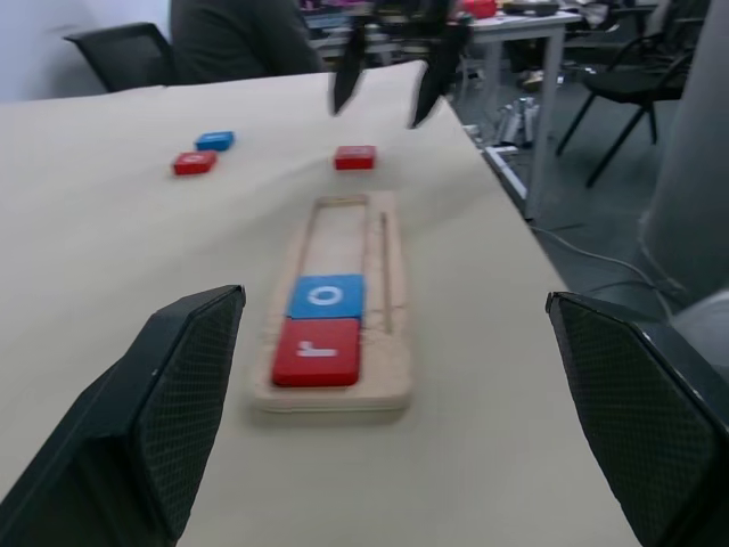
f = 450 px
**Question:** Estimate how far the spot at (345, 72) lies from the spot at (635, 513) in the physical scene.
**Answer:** around 34.7 centimetres

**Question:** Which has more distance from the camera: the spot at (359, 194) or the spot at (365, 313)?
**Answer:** the spot at (359, 194)

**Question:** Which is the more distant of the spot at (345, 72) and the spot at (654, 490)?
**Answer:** the spot at (345, 72)

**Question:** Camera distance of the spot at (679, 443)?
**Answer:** around 6.2 centimetres

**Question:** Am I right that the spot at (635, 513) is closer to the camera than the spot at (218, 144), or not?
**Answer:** yes

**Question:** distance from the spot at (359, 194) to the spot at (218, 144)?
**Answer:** around 16.9 centimetres

